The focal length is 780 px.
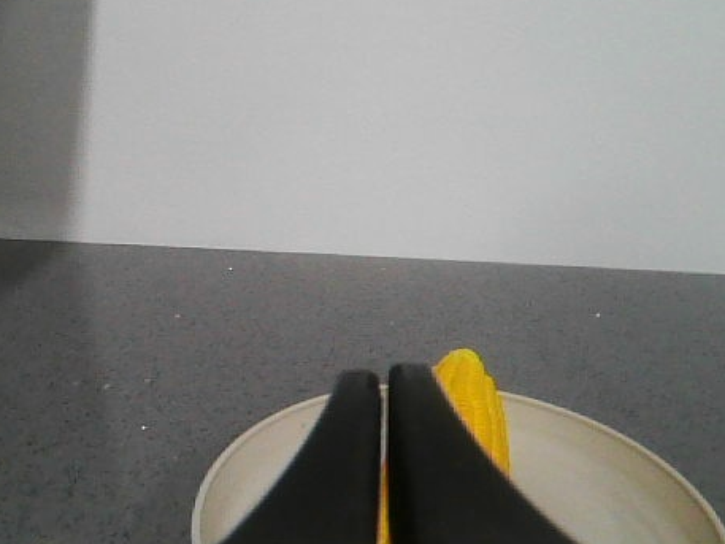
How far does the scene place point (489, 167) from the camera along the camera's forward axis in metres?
0.662

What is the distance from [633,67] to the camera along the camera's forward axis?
63.1 centimetres

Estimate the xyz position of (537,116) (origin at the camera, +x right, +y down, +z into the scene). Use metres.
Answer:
(0.145, -0.129, 0.646)

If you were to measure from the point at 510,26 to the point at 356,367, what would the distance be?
0.321 meters

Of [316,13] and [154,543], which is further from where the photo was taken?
[316,13]

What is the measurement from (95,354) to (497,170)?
1.179 feet

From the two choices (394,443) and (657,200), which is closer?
(394,443)

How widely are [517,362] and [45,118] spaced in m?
0.429

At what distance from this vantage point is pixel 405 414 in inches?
3.79

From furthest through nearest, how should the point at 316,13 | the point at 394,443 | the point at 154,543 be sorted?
1. the point at 316,13
2. the point at 154,543
3. the point at 394,443

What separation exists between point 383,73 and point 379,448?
572 mm

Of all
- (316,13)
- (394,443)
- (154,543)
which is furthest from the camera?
(316,13)

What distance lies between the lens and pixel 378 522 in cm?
7.9

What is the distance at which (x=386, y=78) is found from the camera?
63.6 cm

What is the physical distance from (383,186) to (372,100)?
0.074m

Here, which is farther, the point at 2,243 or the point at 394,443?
the point at 2,243

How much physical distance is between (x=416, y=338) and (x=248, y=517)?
0.435 metres

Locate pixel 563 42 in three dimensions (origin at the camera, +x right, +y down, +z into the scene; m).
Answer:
(0.163, -0.186, 0.624)

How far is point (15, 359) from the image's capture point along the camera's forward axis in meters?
0.455

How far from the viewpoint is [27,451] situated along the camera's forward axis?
36.9 centimetres

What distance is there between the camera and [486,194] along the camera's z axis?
0.670m

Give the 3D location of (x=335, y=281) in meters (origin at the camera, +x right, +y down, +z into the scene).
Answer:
(-0.020, 0.007, 0.589)

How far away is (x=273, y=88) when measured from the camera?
0.640 m
